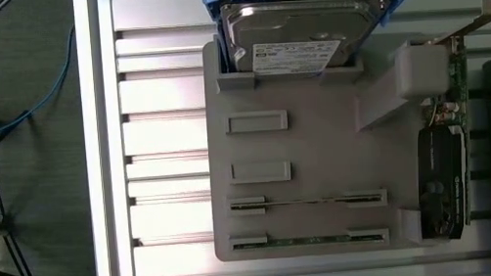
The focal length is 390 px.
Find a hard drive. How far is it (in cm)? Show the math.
Location: (301, 22)
Edge pixels: (215, 18), (389, 16)
Apparent size = √((389 − 215)² + (18 − 16)²) = 174 px
Real size ≈ 10.9 cm
Depth = focal length × real size / apparent size = 390 × 10.9 / 174 = 24.4 cm
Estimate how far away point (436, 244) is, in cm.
34.7
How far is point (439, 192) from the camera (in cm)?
31.3
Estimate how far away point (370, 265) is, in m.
0.372
